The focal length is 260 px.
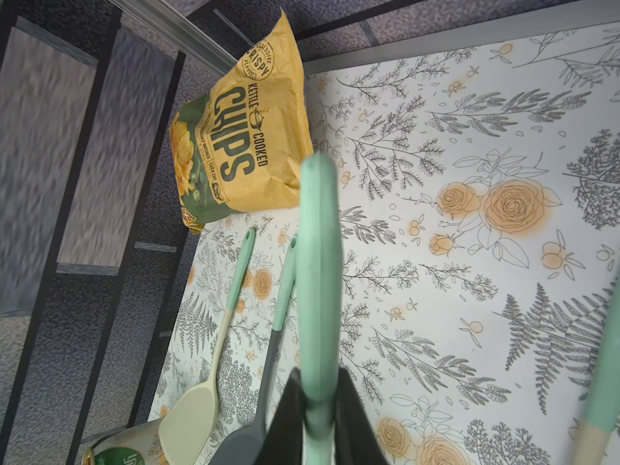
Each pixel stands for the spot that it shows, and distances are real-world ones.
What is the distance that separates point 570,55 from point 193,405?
552 millimetres

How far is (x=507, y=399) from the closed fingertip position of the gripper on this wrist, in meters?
0.17

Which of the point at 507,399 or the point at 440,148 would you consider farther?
the point at 440,148

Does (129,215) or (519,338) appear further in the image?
(129,215)

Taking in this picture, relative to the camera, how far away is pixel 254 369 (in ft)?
1.13

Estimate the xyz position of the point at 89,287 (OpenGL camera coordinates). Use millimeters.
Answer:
(-363, -85, -435)

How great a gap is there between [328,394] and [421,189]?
21.1 cm

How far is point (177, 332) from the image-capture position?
1.616ft

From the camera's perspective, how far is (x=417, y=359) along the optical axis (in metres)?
0.22

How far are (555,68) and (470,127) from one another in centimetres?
6.3

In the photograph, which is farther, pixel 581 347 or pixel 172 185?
pixel 172 185

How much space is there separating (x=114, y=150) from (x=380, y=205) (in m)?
0.42

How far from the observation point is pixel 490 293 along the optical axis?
195 millimetres

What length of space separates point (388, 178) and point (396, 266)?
8.4cm

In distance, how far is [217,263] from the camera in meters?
0.44

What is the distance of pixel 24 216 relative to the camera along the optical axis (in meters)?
0.36

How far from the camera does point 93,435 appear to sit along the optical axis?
49.2cm

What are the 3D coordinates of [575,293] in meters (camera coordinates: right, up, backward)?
(0.174, -0.037, -0.166)

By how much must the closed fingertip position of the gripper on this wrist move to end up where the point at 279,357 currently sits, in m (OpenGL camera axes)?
(-0.039, -0.092, -0.226)

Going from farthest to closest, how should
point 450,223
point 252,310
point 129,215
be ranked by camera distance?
point 129,215 → point 252,310 → point 450,223

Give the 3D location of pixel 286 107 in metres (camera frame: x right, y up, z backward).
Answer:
(-0.027, 0.138, -0.310)

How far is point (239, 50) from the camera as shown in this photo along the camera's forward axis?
0.46 meters

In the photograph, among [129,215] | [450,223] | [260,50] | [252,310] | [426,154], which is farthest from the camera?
[129,215]

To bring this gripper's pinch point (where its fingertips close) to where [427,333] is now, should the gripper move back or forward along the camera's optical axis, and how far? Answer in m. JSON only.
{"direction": "forward", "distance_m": 0.124}

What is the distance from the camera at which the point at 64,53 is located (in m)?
0.36

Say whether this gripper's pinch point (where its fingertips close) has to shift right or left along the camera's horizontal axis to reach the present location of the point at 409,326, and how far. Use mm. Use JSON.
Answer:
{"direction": "right", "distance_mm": 86}

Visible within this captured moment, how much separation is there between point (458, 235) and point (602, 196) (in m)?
0.09
